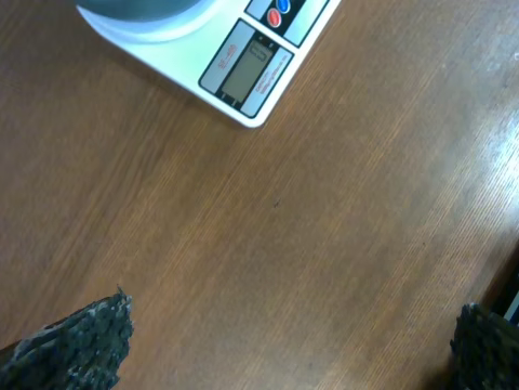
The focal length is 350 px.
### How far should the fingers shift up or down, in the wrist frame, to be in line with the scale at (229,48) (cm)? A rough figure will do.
5 up

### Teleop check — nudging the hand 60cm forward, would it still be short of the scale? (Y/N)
N.

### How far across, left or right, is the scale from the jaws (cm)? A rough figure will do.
6 to the left

